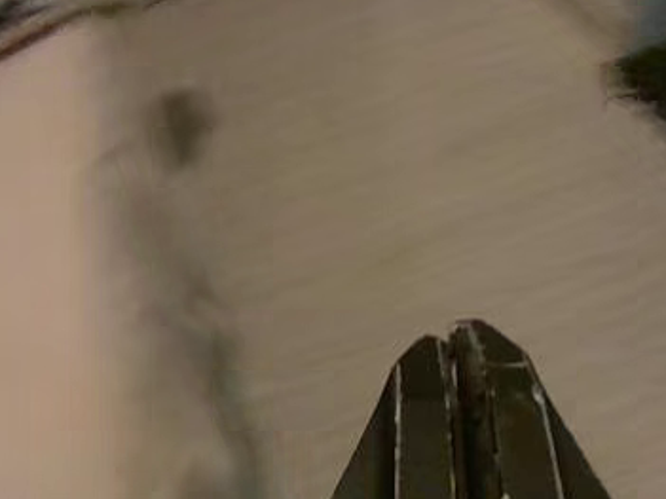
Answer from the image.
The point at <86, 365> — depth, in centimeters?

58.7 cm

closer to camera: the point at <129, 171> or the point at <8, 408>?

The point at <8, 408>

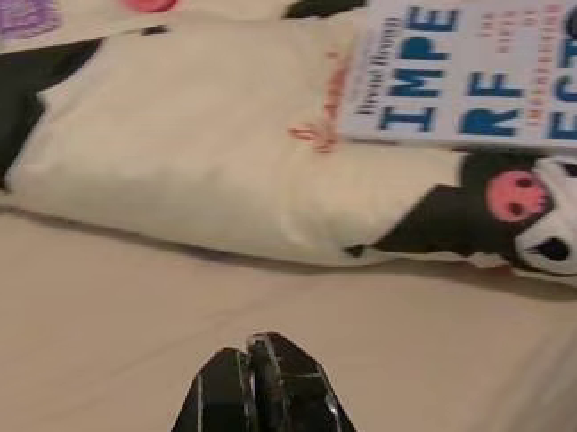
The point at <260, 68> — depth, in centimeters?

58.1 cm

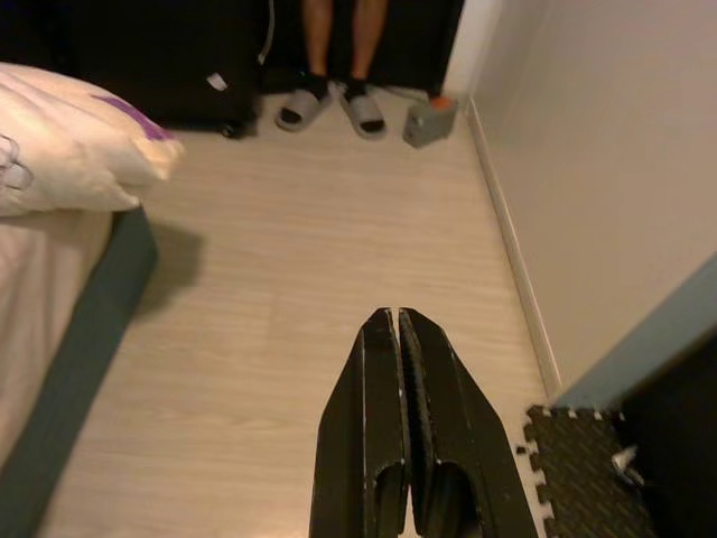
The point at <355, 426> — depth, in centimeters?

7.2 cm

